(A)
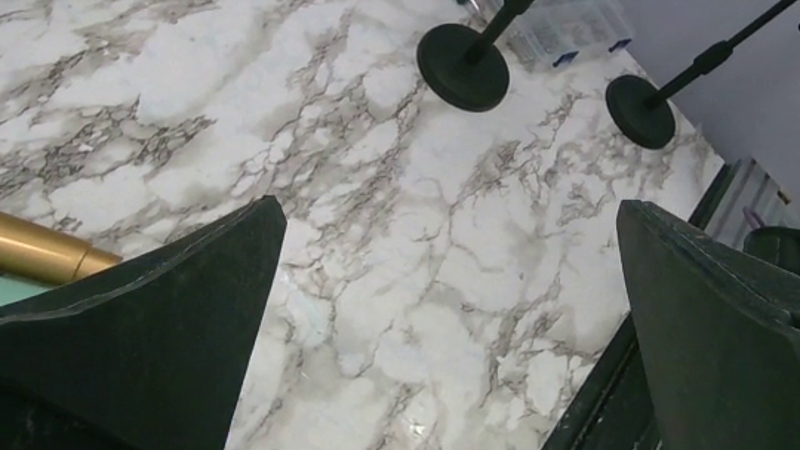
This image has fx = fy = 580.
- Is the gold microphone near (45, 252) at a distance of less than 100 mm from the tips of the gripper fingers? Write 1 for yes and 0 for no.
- 0
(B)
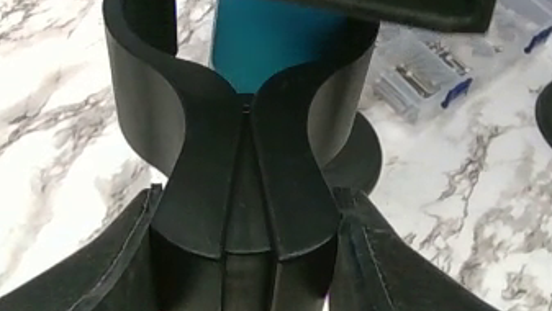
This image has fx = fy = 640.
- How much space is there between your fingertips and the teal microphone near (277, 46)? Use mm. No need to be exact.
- 43 mm
